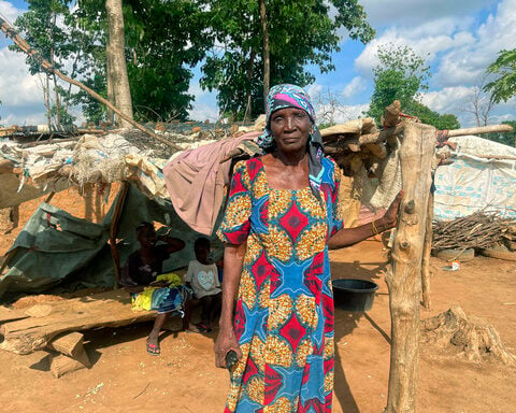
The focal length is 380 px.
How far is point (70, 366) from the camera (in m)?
3.694
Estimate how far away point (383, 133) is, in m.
2.947
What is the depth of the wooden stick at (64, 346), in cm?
367.0
